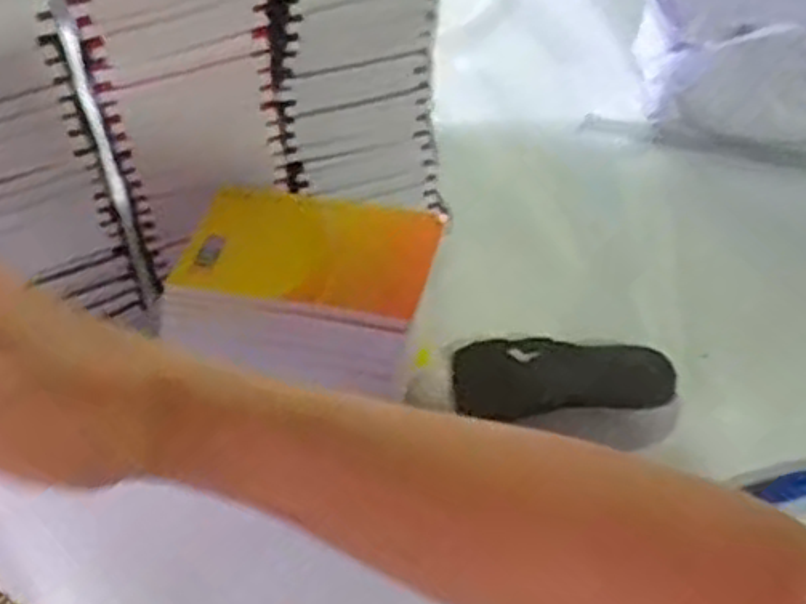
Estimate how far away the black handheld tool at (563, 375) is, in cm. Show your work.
Opposite edges: (448, 382), (676, 372)
True span across the line of sight ~ 12.8 cm
Span in pixels = sqrt((676 - 448)**2 + (382 - 372)**2) = 228 px
Focal length ~ 1000 px
Distance from the camera = focal length * true span / span in pixels = 1000 * 12.8 / 228 = 56.1 cm
